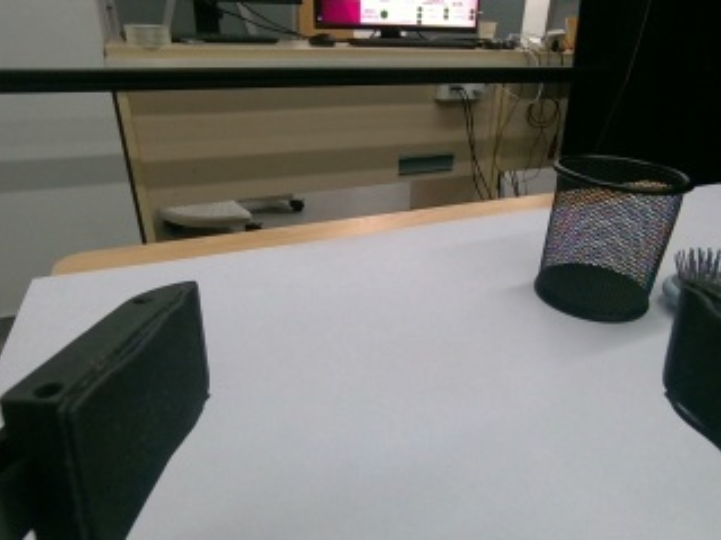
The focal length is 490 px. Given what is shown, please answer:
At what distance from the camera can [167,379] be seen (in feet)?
0.260

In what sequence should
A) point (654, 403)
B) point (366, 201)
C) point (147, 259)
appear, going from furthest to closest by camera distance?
point (366, 201) → point (147, 259) → point (654, 403)

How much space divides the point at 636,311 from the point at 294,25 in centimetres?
177.3

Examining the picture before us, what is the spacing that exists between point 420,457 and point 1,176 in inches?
53.59

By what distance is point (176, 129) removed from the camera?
133.1 centimetres

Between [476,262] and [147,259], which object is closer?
[476,262]

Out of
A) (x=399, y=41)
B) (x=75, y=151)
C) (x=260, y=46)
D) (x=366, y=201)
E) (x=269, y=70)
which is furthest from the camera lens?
(x=366, y=201)

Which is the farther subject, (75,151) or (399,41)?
(399,41)

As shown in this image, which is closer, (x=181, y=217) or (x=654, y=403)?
(x=654, y=403)

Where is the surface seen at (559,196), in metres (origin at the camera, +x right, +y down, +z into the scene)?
(0.138, -0.051, 0.331)

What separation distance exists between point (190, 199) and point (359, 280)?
3.845 feet

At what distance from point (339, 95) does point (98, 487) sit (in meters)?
1.485

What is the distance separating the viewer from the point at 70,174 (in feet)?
4.124

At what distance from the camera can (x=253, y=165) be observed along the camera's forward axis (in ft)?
4.771

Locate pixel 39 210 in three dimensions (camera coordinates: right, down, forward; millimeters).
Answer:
(-810, -151, 1264)

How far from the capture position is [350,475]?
0.220m

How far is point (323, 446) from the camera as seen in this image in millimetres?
235

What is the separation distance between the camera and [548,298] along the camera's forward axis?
356 mm

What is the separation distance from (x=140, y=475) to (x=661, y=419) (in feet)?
0.869

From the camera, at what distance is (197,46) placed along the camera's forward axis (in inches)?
50.51

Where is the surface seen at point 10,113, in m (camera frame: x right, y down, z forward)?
(-0.815, -0.365, 1.167)

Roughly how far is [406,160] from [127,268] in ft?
4.340

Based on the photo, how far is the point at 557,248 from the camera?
344mm
